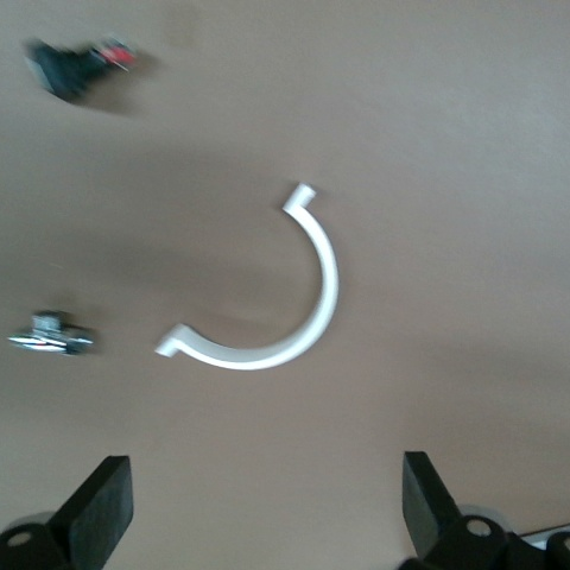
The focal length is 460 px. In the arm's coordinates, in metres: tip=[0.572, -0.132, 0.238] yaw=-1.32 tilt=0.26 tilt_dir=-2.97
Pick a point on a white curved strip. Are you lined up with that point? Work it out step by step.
White curved strip: pixel (184, 339)
Spot straight below the gripper: (291, 264)
Error right in the image ≈ -0.096 m
Error up in the image ≈ -0.064 m
Image right, in the arm's axes = (cos(yaw), sin(yaw)) = (cos(-1.32), sin(-1.32)) = (0.248, -0.969)
Image up, in the arm's axes = (-sin(yaw), cos(yaw)) = (0.969, 0.248)
Move = error right × image right + error up × image up = -0.096 × (0.248, -0.969) + (-0.064) × (0.969, 0.248) = (-0.086, 0.077) m
Goal = tip + move = (0.572, -0.132) + (-0.086, 0.077) = (0.486, -0.055) m
Length of the move = √((-0.086)² + 0.077²) = 0.115 m
Lined up (within 0.02 m)? 0.115 ≥ 0.02, so no
